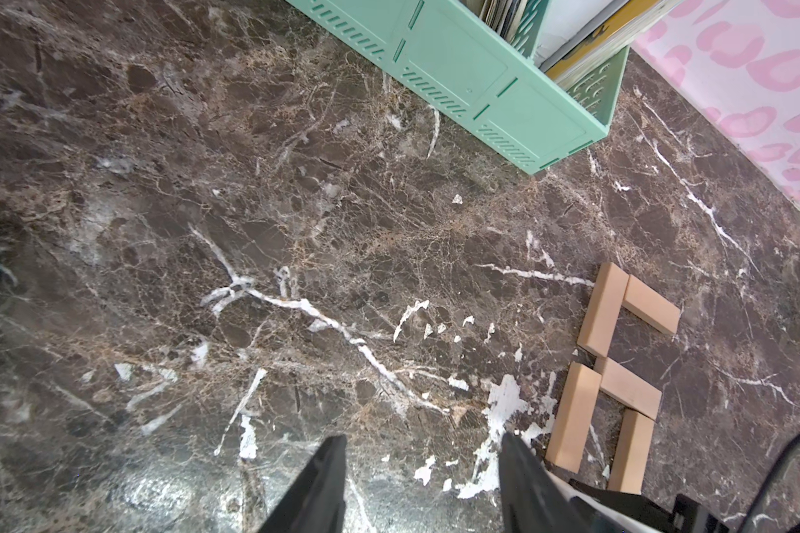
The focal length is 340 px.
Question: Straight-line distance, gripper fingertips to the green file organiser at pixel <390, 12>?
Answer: Right now, the green file organiser at pixel <390, 12> is 25.7 cm from the gripper tips.

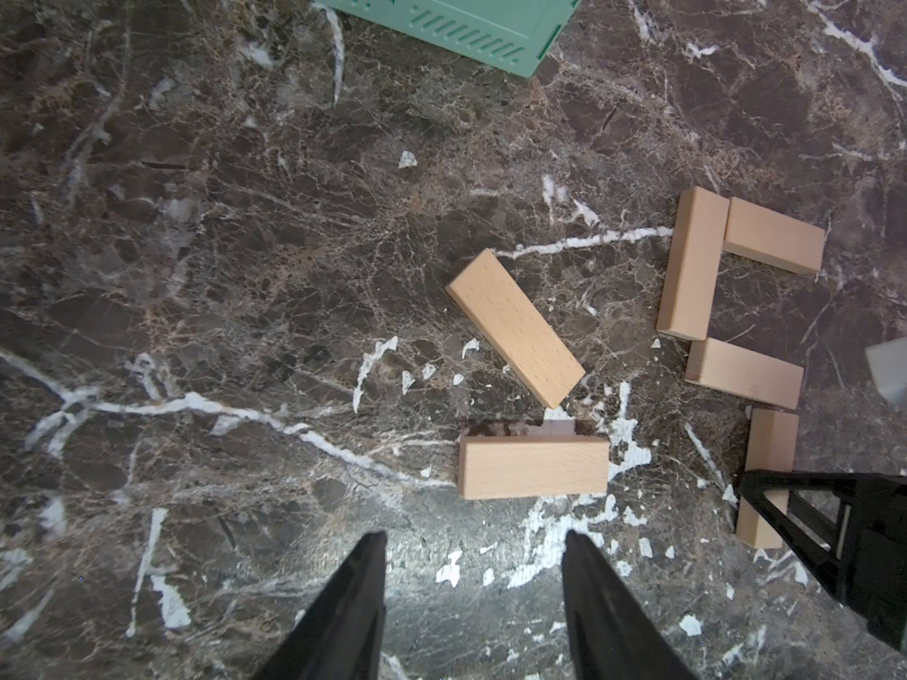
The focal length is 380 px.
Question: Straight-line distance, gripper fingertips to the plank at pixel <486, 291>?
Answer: Right now, the plank at pixel <486, 291> is 13.4 cm from the gripper tips.

